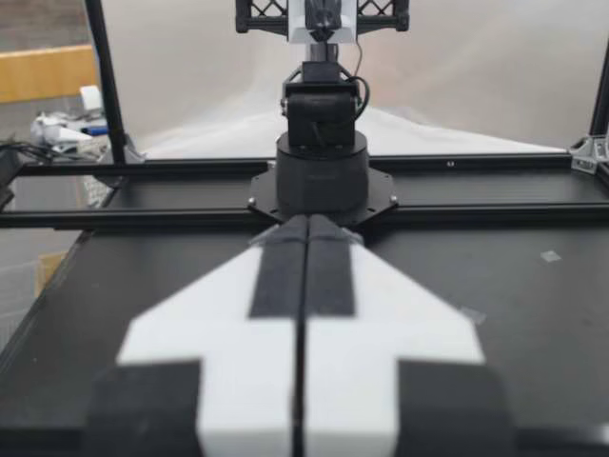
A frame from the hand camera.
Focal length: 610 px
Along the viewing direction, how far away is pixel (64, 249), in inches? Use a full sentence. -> The distance from the camera to pixel (64, 249) is 31.0 inches.
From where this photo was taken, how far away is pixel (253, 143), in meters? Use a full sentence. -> Relative to the camera, pixel (253, 143) sits at a depth of 1.033 meters.
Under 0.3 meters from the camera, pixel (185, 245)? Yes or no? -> no
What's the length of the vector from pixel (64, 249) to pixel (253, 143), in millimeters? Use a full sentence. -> The real-world distance between pixel (64, 249) and pixel (253, 143) is approximately 378 millimeters.
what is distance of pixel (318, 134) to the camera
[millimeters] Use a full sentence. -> Pixel (318, 134) appears at a camera distance of 745 millimeters.
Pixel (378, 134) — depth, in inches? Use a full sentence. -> Pixel (378, 134) has a depth from the camera of 41.6 inches.
